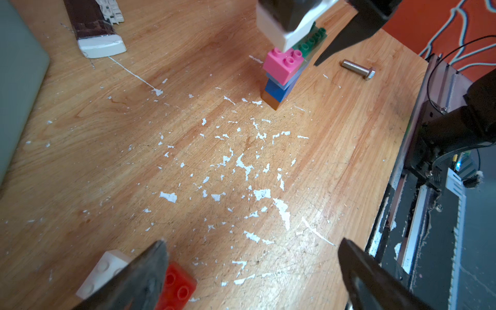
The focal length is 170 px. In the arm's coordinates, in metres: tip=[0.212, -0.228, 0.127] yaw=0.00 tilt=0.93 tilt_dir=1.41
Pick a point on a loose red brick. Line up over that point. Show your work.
Loose red brick: at (177, 287)
Spot straight below the gripper: (229, 243)
Error right in the image ≈ -0.047 m
Error up in the image ≈ -0.032 m
Image right, in the arm's axes = (cos(yaw), sin(yaw)) = (cos(0.00), sin(0.00)) = (1.000, 0.000)
Image up, in the arm's axes = (-sin(yaw), cos(yaw)) = (0.000, 1.000)
Move = error right × image right + error up × image up = -0.047 × (1.000, 0.000) + (-0.032) × (0.000, 1.000) = (-0.047, -0.032) m
New position = tip + move = (0.212, -0.228) + (-0.047, -0.032) = (0.165, -0.260) m
Length of the move = √((-0.047)² + (-0.032)²) = 0.057 m
Already lined up (within 0.02 m)? 0.057 ≥ 0.02, so no
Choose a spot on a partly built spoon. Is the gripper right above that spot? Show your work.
Partly built spoon: at (280, 78)
Spot straight below the gripper: (229, 243)
Error right in the image ≈ 0.040 m
Error up in the image ≈ 0.157 m
Image right, in the arm's axes = (cos(yaw), sin(yaw)) = (cos(0.00), sin(0.00)) = (1.000, 0.000)
Image up, in the arm's axes = (-sin(yaw), cos(yaw)) = (0.000, 1.000)
Move = error right × image right + error up × image up = 0.040 × (1.000, 0.000) + 0.157 × (0.000, 1.000) = (0.040, 0.157) m
New position = tip + move = (0.212, -0.228) + (0.040, 0.157) = (0.252, -0.071) m
Length of the move = √(0.040² + 0.157²) = 0.162 m
Lined up (within 0.02 m)? 0.162 ≥ 0.02, so no
